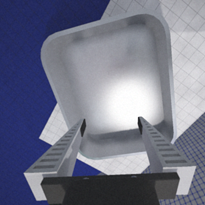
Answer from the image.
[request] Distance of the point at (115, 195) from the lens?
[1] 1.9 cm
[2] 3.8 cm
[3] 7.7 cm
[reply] [3]
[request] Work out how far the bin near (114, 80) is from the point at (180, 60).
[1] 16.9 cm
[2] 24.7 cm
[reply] [1]
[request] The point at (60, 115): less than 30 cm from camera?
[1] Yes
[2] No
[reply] [2]
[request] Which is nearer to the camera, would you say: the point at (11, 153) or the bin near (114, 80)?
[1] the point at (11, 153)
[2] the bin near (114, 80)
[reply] [2]
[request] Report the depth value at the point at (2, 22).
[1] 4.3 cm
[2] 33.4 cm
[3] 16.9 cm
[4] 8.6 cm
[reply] [2]
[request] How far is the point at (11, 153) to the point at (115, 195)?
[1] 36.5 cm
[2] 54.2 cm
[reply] [2]
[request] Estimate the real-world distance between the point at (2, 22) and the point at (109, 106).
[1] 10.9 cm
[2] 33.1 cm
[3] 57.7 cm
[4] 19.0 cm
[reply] [2]
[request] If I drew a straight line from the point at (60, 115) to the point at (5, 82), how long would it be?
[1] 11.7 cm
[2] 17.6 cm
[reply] [2]
